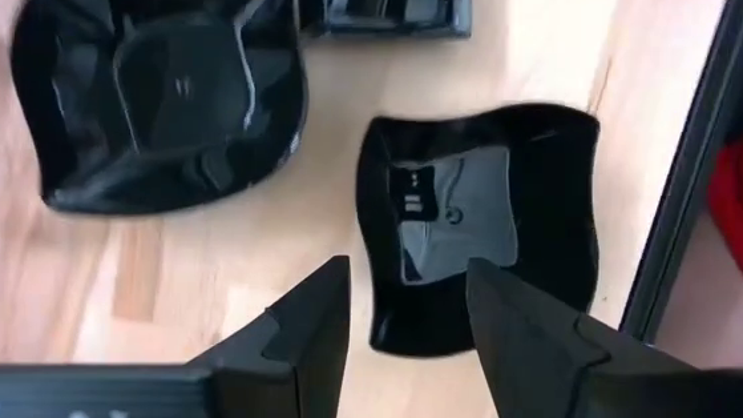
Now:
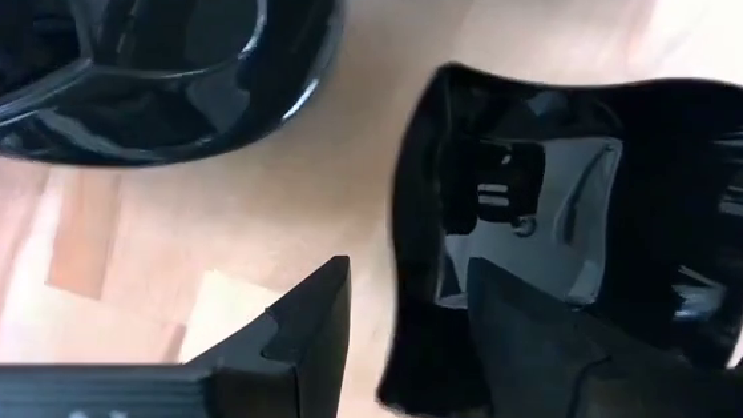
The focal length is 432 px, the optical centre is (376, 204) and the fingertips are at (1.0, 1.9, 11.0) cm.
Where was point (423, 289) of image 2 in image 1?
[391, 274]
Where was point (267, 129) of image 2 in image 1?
[269, 173]
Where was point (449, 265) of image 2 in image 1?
[407, 255]
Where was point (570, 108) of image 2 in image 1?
[468, 131]
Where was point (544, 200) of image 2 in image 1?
[465, 195]
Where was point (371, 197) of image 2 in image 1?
[342, 214]
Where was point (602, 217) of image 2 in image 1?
[507, 201]
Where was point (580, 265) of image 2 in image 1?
[500, 238]
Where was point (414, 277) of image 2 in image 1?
[384, 264]
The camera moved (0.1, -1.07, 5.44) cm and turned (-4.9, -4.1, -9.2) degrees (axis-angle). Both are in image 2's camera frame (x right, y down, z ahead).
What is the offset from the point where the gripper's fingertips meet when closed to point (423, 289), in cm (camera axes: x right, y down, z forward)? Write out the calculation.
Same point in image 1: (391, 274)
Lens distortion: small
Corrected for the turn = (391, 274) rotated by (4.9, 4.1, 9.2) degrees = (413, 241)
Parallax in y = 241 - 289 = -48 px
Pixels from centre = 241 - 204 = 37 px
Depth = (focal length * move down - pixels from centre * move ahead) / parallax = (432 * (-1.07) - 37 * 5.44) / (-48) = (-462.24 - 201.28) / (-48) = -663.52 / (-48) = 13.8 cm
Right of the camera = (x - centre x) * depth / focal length = (423 - 376) * 13.8 / 432 = 1.5 cm
Down from the camera = (y - centre y) * depth / focal length = (289 - 204) * 13.8 / 432 = 2.7 cm
From the fingertips = (right, down, depth) - fingertips = (1.5, 2.7, 13.8) - (1.0, 1.9, 11.0) = (0.5, 0.8, 2.8) cm
Would the fingertips close on that exact spot? no
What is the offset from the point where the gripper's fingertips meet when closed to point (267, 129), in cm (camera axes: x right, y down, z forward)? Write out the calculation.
Same point in image 1: (269, 173)
Lens distortion: small
Corrected for the turn = (269, 173) rotated by (4.9, 4.1, 9.2) degrees = (309, 122)
Parallax in x = 309 - 267 = 42 px
Pixels from centre = 309 - 376 = -67 px
Depth = (focal length * move right - pixels from centre * move ahead) / parallax = (432 * 0.1 - (-67) * 5.44) / 42 = (43.2 - (-364.48)) / 42 = 407.68 / 42 = 9.7 cm
Right of the camera = (x - centre x) * depth / focal length = (267 - 376) * 9.7 / 432 = -2.4 cm
Down from the camera = (y - centre y) * depth / focal length = (129 - 204) * 9.7 / 432 = -1.7 cm
From the fingertips = (right, down, depth) - fingertips = (-2.4, -1.7, 9.7) - (1.0, 1.9, 11.0) = (-3.4, -3.6, -1.3) cm
Would the fingertips close on that exact spot? no
